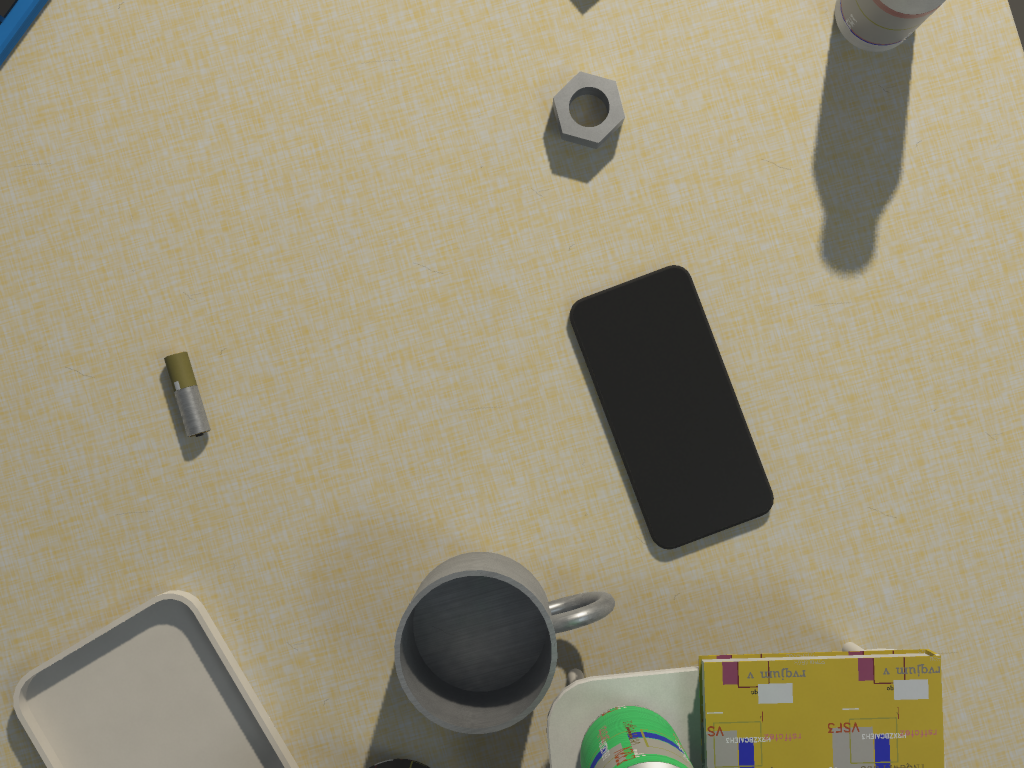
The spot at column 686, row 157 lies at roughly 88 cm from the camera.
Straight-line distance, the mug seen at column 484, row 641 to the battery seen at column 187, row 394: 23 cm.
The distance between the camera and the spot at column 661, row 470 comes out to 86 cm.
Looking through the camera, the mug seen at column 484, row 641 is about 87 cm away.
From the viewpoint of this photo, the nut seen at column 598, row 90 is 86 cm away.
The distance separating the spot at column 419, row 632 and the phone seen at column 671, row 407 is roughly 20 cm.
